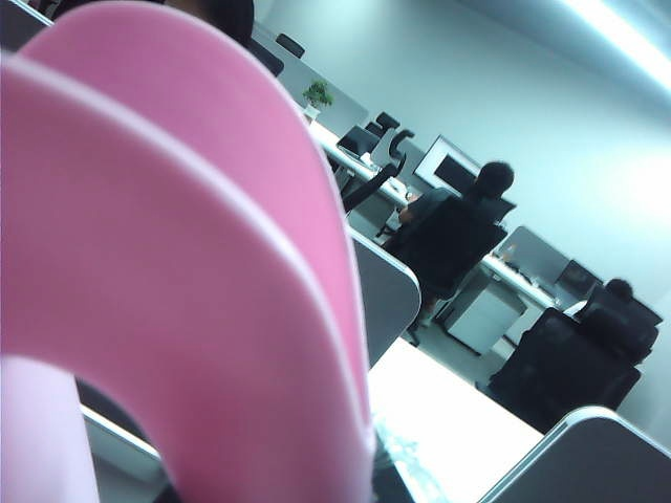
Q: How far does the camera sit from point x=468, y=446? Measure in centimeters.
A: ~105.2 cm.
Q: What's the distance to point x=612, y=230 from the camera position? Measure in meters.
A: ~3.860 m.
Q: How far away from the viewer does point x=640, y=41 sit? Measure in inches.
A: ~137.8 in.
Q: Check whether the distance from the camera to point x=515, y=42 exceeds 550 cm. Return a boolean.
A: False
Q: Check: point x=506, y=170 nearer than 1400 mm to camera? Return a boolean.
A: False
